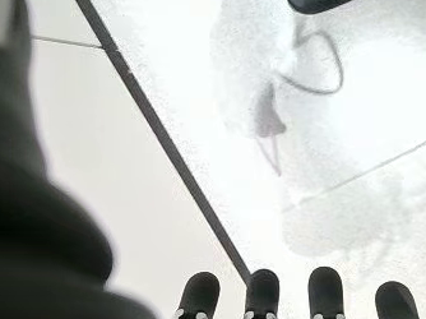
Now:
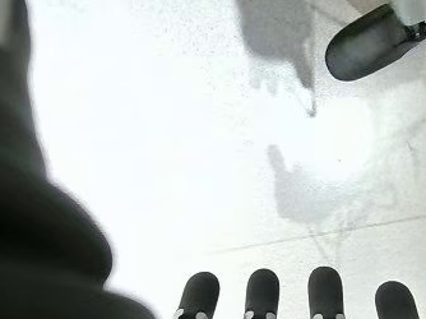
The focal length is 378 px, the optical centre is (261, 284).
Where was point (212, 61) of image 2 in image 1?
out of view
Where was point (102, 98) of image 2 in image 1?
[245, 19]
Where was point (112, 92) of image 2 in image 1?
[256, 7]
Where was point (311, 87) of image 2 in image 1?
out of view
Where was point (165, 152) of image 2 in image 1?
[322, 63]
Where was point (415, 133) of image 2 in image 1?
out of view
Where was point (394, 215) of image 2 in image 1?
out of view
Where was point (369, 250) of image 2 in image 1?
out of view
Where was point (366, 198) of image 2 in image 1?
out of view
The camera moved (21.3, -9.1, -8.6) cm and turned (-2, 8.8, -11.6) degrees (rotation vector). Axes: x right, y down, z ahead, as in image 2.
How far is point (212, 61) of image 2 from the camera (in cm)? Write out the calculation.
Match in image 1: out of view, so can't triangulate
Estimated depth ≈ 52.9 cm
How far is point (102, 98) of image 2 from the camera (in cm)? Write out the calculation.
Match in image 1: (245, 19)
Lens distortion: small
Without the rotation = (245, 19) rotated by (2, -8.8, 11.6) degrees = (243, -7)
Disparity in x = 243 − 102 = 141 px
Pixels from centre = 243 − 261 = -18 px
Depth = (focal length × move right − pixels from centre × move ahead) / disparity = (378 × 21.3 − (-18) × (-8.6)) / 141 = (8051.4 − 154.8) / 141 = 7896.6 / 141 = 56.0 cm
